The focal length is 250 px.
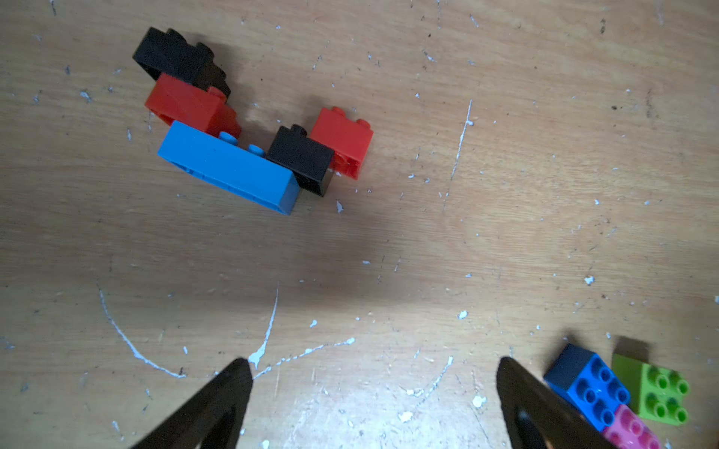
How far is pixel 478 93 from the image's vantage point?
0.191 m

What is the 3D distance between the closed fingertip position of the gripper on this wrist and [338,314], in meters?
0.066

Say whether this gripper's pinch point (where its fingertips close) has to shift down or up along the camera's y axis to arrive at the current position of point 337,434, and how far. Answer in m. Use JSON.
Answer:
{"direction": "down", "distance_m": 0.067}

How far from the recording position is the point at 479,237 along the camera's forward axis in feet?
0.586

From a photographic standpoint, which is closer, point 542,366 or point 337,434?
point 337,434

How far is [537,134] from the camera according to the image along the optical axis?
0.195 m

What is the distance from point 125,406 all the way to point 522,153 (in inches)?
11.56

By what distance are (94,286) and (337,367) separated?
145mm

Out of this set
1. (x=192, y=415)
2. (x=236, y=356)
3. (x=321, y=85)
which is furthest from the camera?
(x=321, y=85)

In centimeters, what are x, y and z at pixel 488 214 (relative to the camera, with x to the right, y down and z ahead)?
(8.7, -0.9, 18.2)

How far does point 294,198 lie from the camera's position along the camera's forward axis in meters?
0.157

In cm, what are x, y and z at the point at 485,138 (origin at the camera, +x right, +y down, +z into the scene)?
(8.8, -6.2, 18.8)

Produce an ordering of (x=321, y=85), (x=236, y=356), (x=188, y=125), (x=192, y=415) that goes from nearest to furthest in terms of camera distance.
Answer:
(x=192, y=415) → (x=188, y=125) → (x=236, y=356) → (x=321, y=85)

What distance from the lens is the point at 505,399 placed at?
0.288 ft

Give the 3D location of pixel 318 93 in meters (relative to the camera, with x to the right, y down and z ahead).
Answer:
(-0.033, -0.086, 0.173)

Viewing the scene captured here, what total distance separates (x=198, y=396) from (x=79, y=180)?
0.155 m

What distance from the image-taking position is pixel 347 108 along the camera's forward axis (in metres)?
0.175

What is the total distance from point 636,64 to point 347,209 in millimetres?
280

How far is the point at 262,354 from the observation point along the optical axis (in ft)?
0.492

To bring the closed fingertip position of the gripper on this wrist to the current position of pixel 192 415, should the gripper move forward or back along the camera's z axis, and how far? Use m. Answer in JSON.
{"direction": "back", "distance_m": 0.029}

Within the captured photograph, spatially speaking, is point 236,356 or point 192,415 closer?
point 192,415

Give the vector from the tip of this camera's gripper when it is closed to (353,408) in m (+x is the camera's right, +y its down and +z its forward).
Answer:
(-0.009, 0.054, 0.059)

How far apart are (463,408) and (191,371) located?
0.168 m

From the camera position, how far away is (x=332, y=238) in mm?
164

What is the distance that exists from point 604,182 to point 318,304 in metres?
0.237

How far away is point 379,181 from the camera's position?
172mm

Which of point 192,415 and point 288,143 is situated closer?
point 192,415
